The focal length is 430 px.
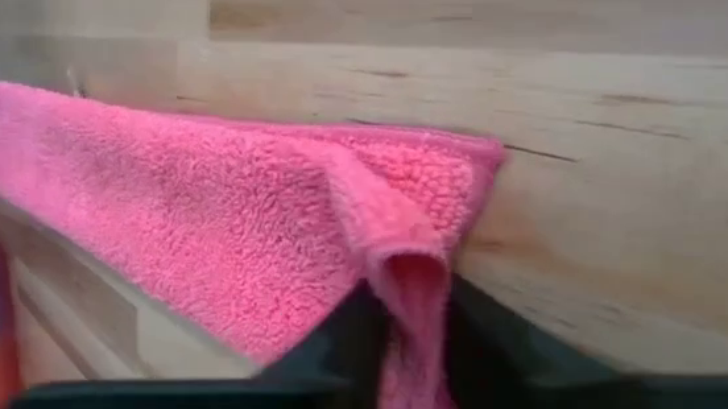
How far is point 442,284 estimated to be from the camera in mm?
96

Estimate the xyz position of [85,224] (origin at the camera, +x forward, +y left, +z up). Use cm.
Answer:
(19.8, 12.9, -0.9)

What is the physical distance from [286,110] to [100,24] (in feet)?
0.464

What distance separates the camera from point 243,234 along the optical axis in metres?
0.136

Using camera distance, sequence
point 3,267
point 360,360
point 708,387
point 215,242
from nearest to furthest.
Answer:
point 708,387 < point 360,360 < point 215,242 < point 3,267

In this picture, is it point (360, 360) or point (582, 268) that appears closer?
point (360, 360)

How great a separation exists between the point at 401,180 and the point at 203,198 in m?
0.075

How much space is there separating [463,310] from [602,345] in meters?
0.032

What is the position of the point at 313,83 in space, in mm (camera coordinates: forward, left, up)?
(129, 15, 36)

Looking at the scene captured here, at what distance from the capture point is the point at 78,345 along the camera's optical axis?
0.296m

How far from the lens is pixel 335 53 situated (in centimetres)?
12.2

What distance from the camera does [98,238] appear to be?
0.631ft

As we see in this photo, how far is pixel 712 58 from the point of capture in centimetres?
7.1

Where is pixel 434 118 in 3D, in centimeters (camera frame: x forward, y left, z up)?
(10.5, -1.7, 2.1)

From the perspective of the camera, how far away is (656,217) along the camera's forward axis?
78 millimetres

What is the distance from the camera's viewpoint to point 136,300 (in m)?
0.226

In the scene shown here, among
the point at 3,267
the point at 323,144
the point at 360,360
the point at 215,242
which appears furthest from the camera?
the point at 3,267

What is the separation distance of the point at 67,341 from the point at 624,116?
0.369 m

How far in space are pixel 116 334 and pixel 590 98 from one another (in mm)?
270

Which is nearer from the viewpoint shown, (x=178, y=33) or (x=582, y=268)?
(x=582, y=268)

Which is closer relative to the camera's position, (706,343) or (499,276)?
(706,343)

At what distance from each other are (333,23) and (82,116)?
13.6 cm

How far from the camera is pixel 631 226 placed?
3.19 inches
